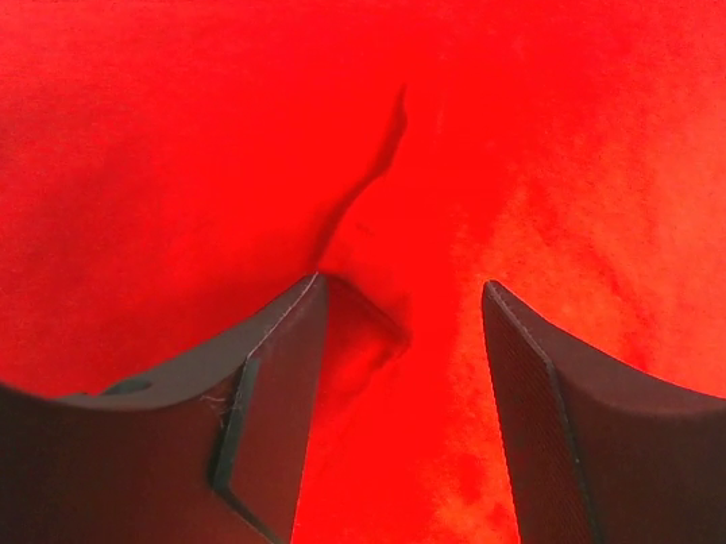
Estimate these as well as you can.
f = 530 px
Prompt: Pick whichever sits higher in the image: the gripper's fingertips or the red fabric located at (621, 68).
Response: the red fabric located at (621, 68)

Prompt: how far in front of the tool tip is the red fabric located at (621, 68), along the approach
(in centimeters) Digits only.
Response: 8.1

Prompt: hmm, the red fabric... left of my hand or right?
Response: right

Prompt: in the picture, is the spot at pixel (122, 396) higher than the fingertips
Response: no

